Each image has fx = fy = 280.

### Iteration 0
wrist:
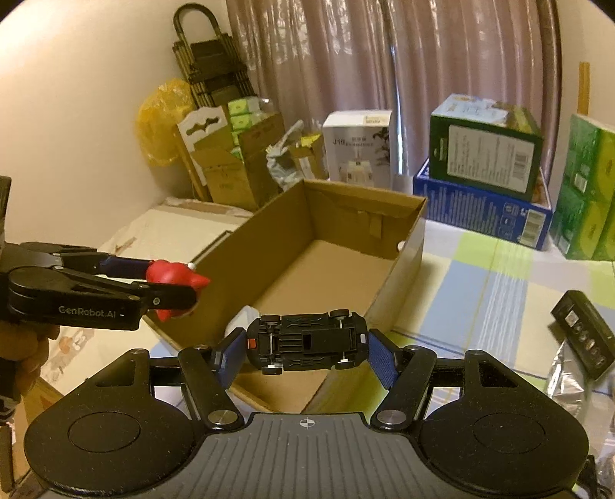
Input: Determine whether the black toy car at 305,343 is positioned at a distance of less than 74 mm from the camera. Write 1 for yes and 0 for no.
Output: 0
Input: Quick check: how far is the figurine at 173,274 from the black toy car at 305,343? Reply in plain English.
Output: Looks like 127 mm.
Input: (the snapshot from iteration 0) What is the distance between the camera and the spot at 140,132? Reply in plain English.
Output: 1244 mm or so.

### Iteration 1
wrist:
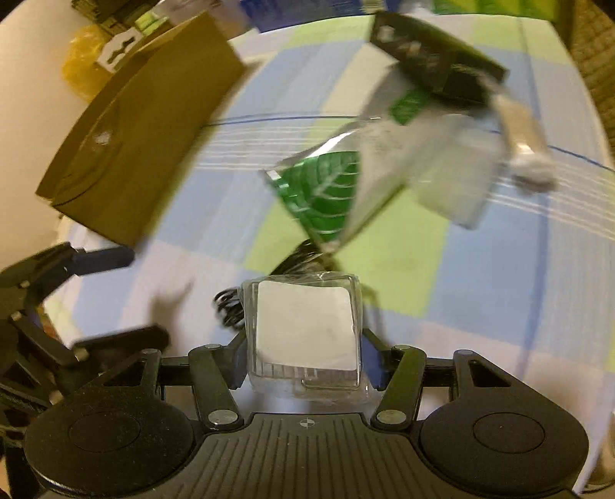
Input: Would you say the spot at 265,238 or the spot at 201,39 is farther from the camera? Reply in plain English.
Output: The spot at 201,39 is further away.
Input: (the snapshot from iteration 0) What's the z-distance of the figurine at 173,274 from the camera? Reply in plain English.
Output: 204 mm, roughly.
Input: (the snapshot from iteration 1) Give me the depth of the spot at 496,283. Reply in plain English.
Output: 160 mm, roughly.

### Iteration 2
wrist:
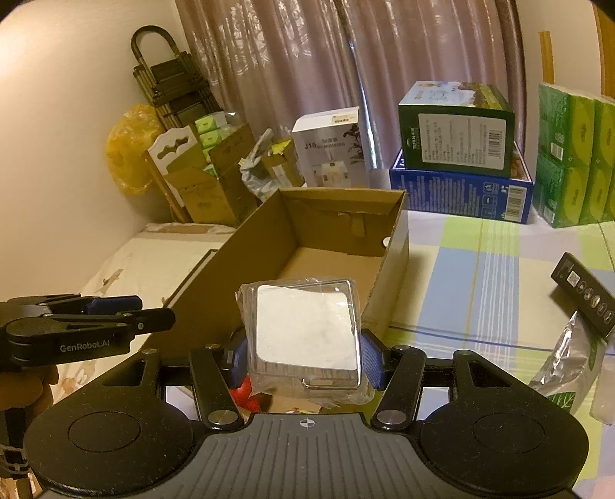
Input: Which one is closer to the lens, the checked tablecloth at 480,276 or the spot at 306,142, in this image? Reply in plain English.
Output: The checked tablecloth at 480,276 is nearer the lens.

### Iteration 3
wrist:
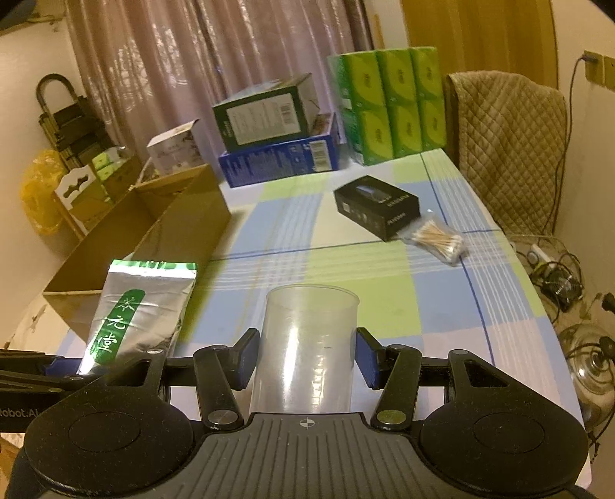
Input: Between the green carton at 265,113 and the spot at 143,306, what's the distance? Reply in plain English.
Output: Just about 533 mm.
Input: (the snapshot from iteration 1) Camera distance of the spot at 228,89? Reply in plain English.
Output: I'd say 373 mm.
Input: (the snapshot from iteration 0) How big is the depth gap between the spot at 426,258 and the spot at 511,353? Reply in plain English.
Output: Looks like 162 mm.
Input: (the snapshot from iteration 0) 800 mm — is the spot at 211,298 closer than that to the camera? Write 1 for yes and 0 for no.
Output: 1
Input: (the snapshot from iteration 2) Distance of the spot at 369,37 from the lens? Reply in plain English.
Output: It's 1056 mm away.
